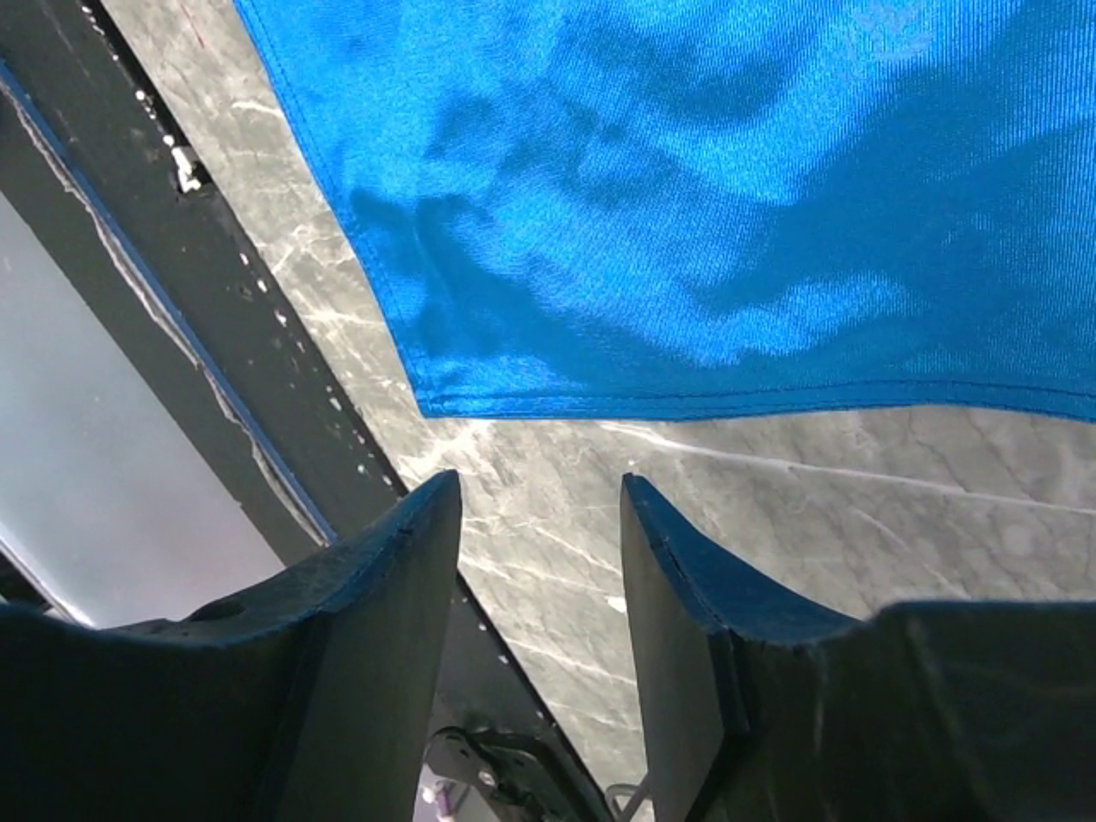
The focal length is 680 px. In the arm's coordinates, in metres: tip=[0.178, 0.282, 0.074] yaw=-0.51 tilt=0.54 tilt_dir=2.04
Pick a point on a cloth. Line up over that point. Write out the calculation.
Cloth: pixel (648, 209)
Going straight down, the gripper lands at: (637, 368)
Gap right in the picture: about 0.001 m
Gap up in the picture: about 0.046 m
Picture right, in the arm's axes = (cos(yaw), sin(yaw)) = (cos(-0.51), sin(-0.51)) = (0.873, -0.488)
Picture up, in the arm's axes = (-sin(yaw), cos(yaw)) = (0.488, 0.873)
Move = gap right * picture right + gap up * picture up = 0.001 * (0.873, -0.488) + 0.046 * (0.488, 0.873) = (0.023, 0.040) m
New position = tip + move = (0.178, 0.282) + (0.023, 0.040) = (0.201, 0.322) m
Length of the move = sqrt(0.023^2 + 0.040^2) = 0.046 m
Already lined up (within 0.02 m)? 0.046 >= 0.02, so no
